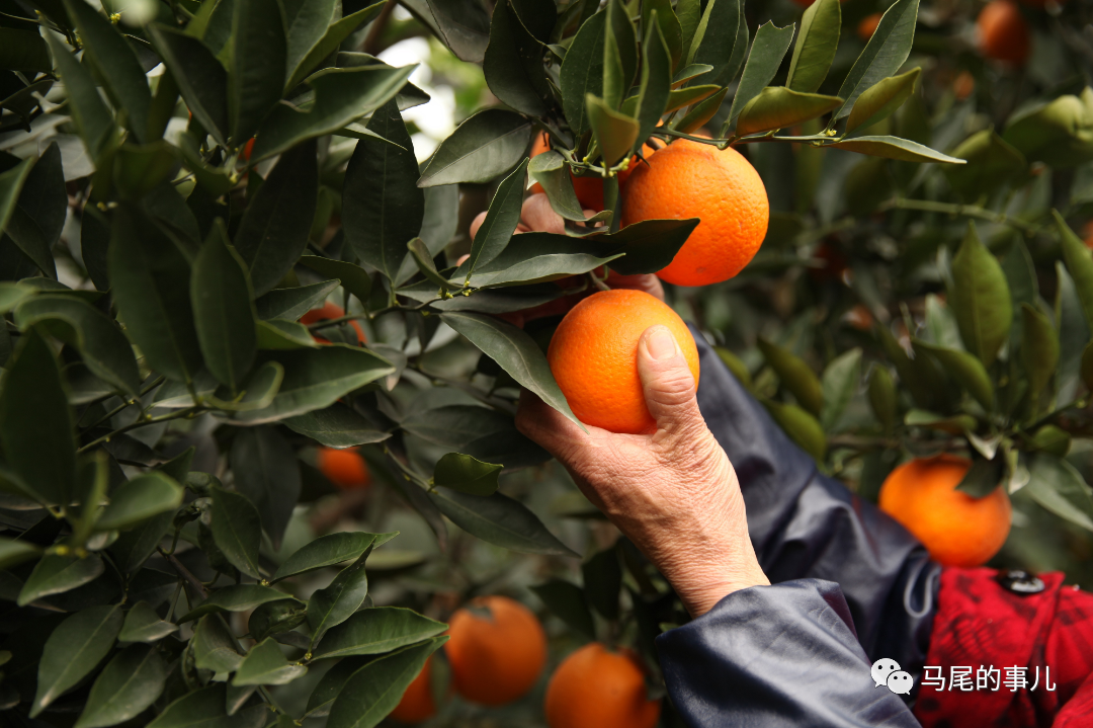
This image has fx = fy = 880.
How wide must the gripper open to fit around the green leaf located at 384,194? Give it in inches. ~1.6 in
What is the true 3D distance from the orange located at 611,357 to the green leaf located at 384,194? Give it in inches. ~5.6 in
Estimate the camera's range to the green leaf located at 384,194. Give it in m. ~0.449 m
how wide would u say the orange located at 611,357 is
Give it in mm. ~74 mm
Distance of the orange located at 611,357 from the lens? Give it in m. ~0.458 m
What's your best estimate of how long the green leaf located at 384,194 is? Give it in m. ~0.087 m
